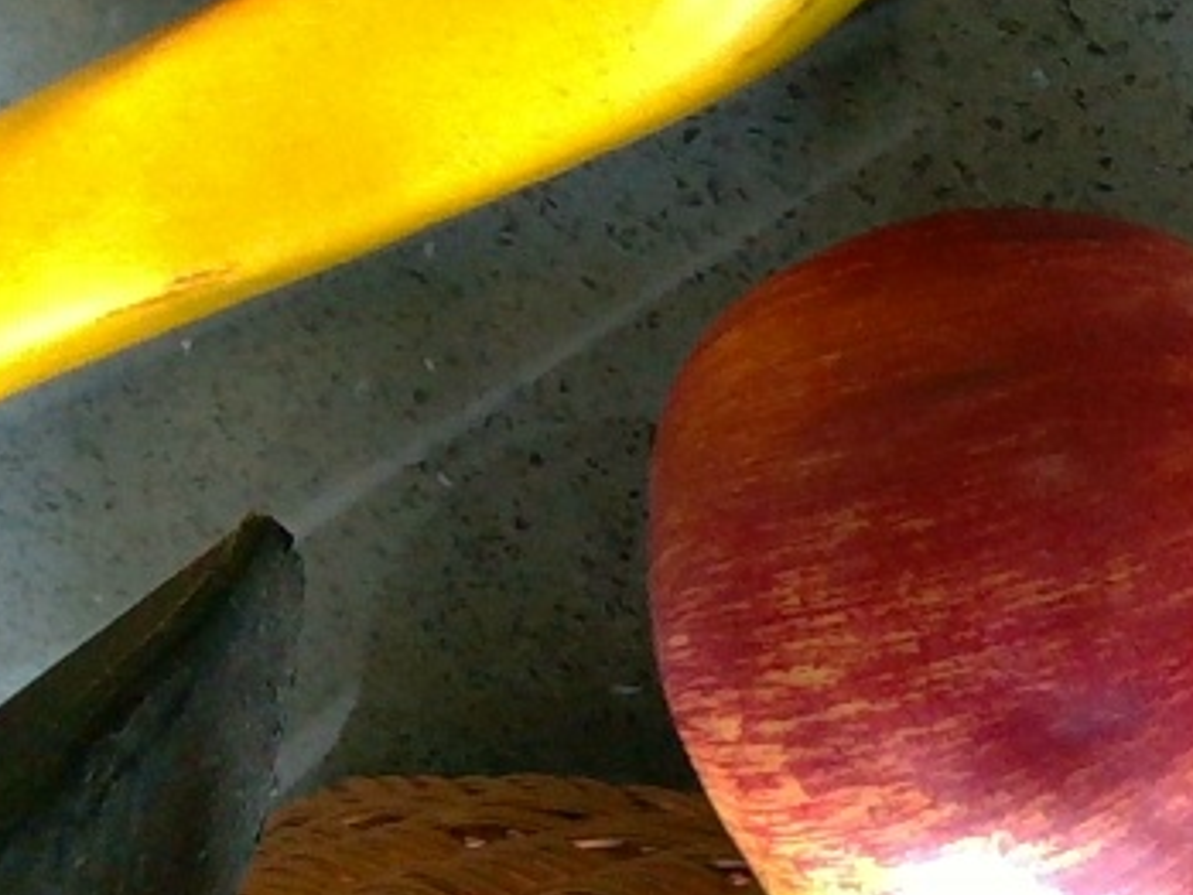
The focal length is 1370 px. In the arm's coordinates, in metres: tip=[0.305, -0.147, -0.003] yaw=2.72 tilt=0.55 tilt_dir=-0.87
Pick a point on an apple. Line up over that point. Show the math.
Apple: pixel (1027, 592)
Where the gripper would land: (865, 537)
Offset right in the picture ≈ 0.012 m
Offset up in the picture ≈ -0.002 m
Picture right, in the arm's axes = (cos(yaw), sin(yaw)) = (cos(2.72), sin(2.72)) = (-0.912, 0.409)
Picture up, in the arm's axes = (-sin(yaw), cos(yaw)) = (-0.409, -0.912)
Move = offset right × picture right + offset up × picture up = 0.012 × (-0.912, 0.409) + (-0.002) × (-0.409, -0.912) = (-0.010, 0.007) m
New position = tip + move = (0.305, -0.147) + (-0.010, 0.007) = (0.295, -0.140) m
Distance to move = √((-0.010)² + 0.007²) = 0.012 m
Lined up already (within 0.02 m)? 0.012 < 0.02, so yes
